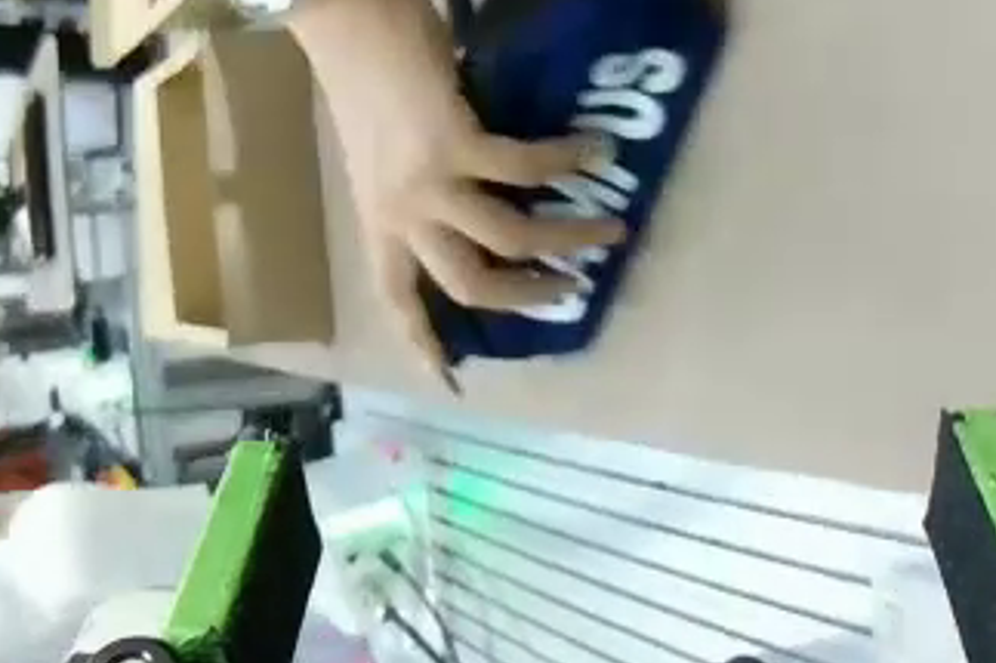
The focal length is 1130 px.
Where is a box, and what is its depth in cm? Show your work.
Location: (226, 137)
Opposite edges: (217, 28), (238, 345)
Size in pixels = sqrt((238 - 217)**2 + (345 - 28)**2) = 318 px
Physical size ~ 23.8 cm
Depth = focal length * physical size / size in pixels = 1130 * 23.8 / 318 = 84.6 cm
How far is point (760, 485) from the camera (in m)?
0.644
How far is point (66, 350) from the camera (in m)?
2.788
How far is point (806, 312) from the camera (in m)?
0.411
